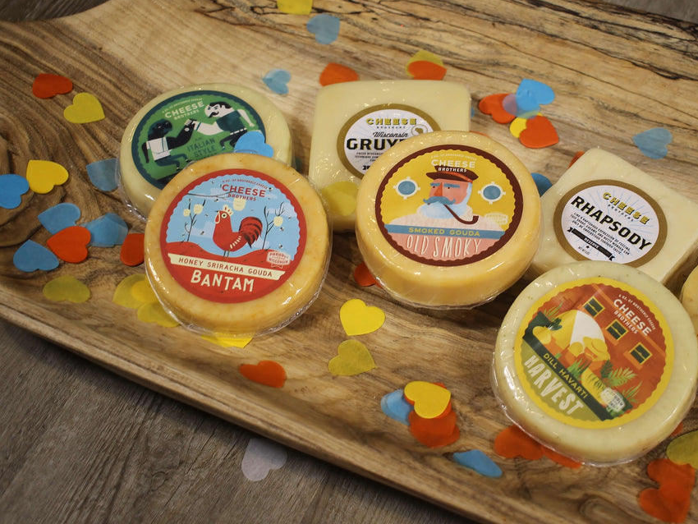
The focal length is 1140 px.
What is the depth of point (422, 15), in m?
0.628
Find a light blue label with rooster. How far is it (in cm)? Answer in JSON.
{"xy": [232, 236], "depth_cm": 52.9}
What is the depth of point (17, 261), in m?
0.541
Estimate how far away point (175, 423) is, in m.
0.552
